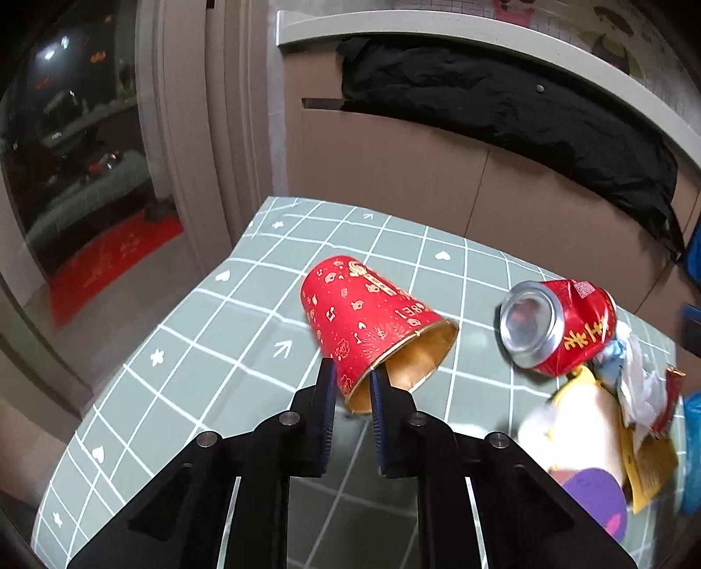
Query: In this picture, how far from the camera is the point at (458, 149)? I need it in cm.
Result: Approximately 40.6 cm.
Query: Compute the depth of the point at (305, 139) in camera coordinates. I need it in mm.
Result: Approximately 575 mm.
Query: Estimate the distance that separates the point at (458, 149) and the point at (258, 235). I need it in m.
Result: Approximately 0.377 m.
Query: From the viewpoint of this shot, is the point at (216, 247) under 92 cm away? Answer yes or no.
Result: Yes.
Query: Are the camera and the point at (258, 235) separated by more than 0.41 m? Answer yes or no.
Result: No.
